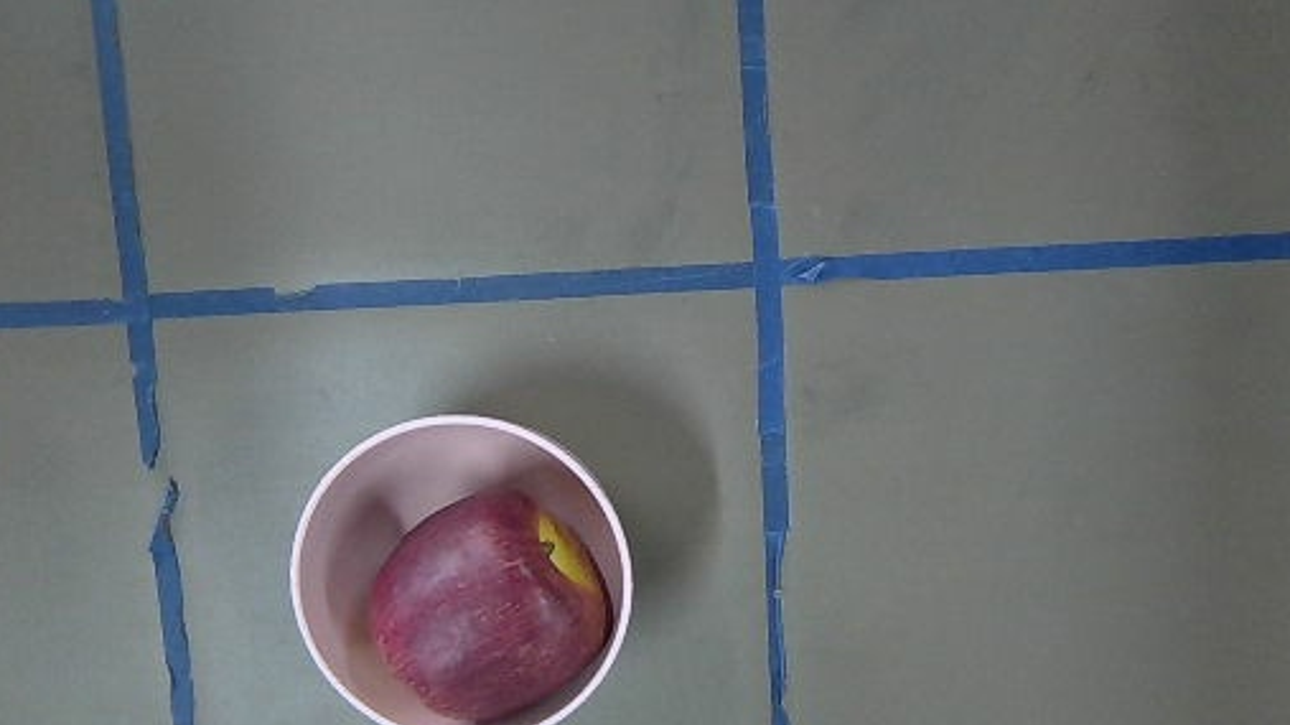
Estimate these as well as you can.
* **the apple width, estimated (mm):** 76
